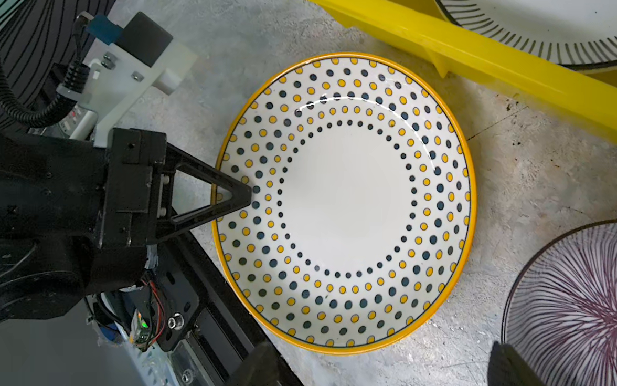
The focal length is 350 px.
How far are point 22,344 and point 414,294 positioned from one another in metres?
0.528

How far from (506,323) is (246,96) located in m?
0.304

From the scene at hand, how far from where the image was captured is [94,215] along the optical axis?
245 millimetres

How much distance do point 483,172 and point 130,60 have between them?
25.4 cm

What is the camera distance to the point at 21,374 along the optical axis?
0.541 m

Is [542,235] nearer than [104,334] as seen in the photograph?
Yes

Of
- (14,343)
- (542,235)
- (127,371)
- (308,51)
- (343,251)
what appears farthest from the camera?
(14,343)

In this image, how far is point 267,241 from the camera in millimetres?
316

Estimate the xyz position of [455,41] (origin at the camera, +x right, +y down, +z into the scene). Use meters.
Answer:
(0.075, -0.072, 0.165)

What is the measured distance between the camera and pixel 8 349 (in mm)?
561

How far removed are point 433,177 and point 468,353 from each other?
12.0cm

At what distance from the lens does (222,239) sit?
0.311m

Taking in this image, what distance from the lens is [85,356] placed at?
0.478 metres

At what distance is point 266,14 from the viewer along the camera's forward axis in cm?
36.4

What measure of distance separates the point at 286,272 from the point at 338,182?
81 mm

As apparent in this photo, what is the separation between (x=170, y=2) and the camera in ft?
1.455

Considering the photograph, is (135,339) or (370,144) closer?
(370,144)

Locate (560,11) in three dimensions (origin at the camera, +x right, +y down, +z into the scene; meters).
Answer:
(0.165, -0.112, 0.199)

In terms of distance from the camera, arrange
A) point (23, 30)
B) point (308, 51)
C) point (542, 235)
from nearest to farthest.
point (542, 235) < point (308, 51) < point (23, 30)

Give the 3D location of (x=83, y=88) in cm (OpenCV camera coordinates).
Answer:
(-13.8, -6.3, 25.2)

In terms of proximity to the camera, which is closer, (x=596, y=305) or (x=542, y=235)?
(x=596, y=305)

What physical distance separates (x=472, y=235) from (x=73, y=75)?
0.270 meters

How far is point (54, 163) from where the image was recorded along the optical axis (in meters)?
0.233
